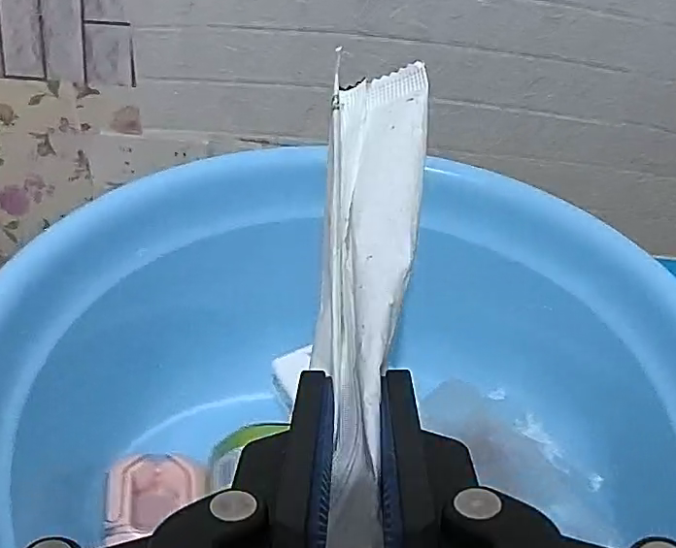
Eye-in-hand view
**Measure the straight-line distance from point 126,152 to point 465,461. Give it in inches. Return JSON.**
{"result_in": 33.2}

**Depth estimate for point 148,11, please. Give it in inches. Return JSON.**
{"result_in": 27.2}

**what is distance of point 661,293 to the camera
Give it in inches. Return JSON.**
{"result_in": 7.8}

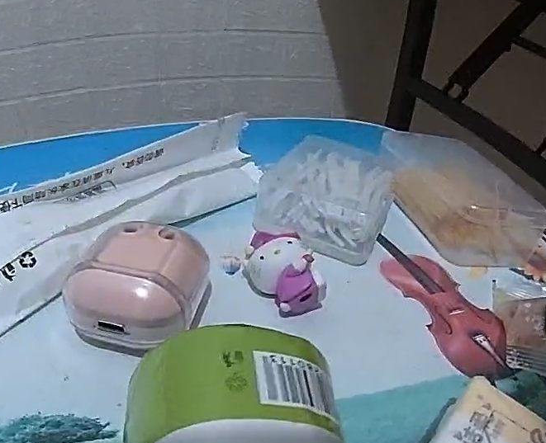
**Measure the straight-line distance from point 208,225 to point 513,192. Give it in inches. Return JSON.**
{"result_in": 6.4}

**Depth estimate for point 239,440, please. Give it in inches. Return JSON.**
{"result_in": 3.0}

**what is distance of point 121,265 to the camera
Give it in inches. Return JSON.**
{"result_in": 5.7}

